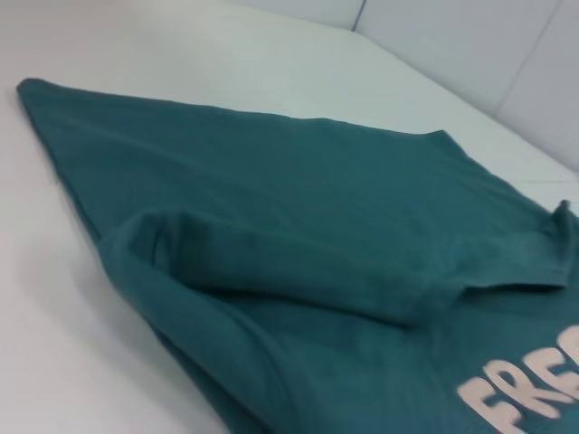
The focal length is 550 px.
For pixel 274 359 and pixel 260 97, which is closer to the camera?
pixel 274 359

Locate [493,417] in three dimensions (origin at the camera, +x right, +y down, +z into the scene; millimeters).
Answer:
(123, 116, 328)

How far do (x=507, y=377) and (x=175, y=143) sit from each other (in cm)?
31.3

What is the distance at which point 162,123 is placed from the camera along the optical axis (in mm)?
498

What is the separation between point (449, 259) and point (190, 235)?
240 mm

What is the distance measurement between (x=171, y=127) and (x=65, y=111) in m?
0.09

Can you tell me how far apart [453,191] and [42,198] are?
0.42 meters

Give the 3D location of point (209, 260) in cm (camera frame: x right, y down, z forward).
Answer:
(-4.5, 2.4, 33.4)

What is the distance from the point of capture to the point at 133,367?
0.879 ft

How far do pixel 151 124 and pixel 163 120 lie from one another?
0.059 ft

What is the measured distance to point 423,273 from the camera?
0.43m

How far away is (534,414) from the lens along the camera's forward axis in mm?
342

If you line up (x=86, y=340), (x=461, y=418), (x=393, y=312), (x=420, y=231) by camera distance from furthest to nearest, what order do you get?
(x=420, y=231) > (x=393, y=312) > (x=461, y=418) > (x=86, y=340)

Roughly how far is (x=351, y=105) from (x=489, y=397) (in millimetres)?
492

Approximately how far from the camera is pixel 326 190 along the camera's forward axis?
0.50m

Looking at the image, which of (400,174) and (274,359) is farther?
(400,174)

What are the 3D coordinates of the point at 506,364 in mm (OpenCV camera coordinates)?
(150, 97, 375)

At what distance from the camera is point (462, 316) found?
0.41 meters

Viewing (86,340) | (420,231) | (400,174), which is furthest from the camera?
(400,174)

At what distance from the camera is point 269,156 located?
1.697 feet

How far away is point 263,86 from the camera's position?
2.267 feet

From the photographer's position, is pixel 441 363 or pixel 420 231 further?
pixel 420 231

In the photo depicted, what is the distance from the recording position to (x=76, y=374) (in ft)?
0.84
